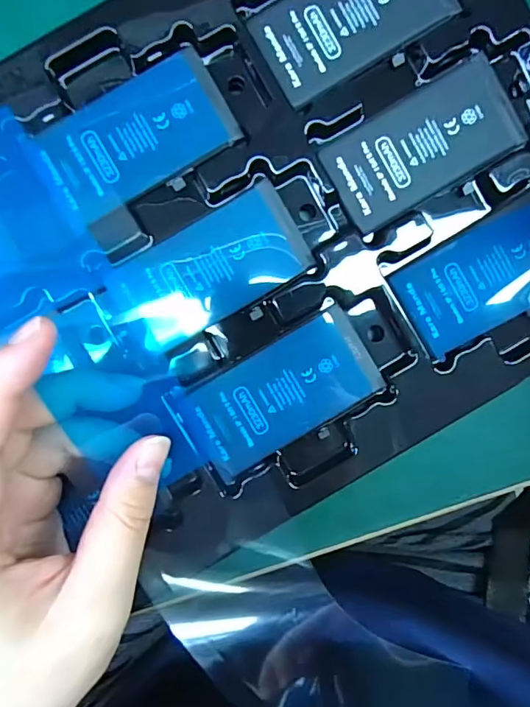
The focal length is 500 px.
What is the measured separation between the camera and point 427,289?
0.224 meters

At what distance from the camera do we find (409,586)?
28.6 cm

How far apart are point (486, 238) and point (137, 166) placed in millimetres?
157

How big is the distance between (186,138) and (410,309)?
123mm

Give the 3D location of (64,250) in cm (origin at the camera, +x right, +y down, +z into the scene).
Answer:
(-8.6, -4.4, 21.3)

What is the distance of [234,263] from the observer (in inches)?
8.62

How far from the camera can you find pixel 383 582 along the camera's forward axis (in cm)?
28.5

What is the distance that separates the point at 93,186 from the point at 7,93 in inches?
1.88

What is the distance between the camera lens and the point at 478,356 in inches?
8.65

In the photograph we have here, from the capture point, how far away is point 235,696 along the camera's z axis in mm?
193

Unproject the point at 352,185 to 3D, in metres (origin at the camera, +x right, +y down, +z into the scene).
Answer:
(0.038, -0.074, 0.219)

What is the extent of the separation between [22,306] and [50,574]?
107 millimetres

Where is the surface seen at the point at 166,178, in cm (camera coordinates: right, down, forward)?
(-4.3, -7.6, 21.6)

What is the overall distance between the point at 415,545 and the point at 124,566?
0.239 m

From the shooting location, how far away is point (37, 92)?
0.668ft

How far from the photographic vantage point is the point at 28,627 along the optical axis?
0.502ft

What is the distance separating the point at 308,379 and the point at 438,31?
16.0 centimetres

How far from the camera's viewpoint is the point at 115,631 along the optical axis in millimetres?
167
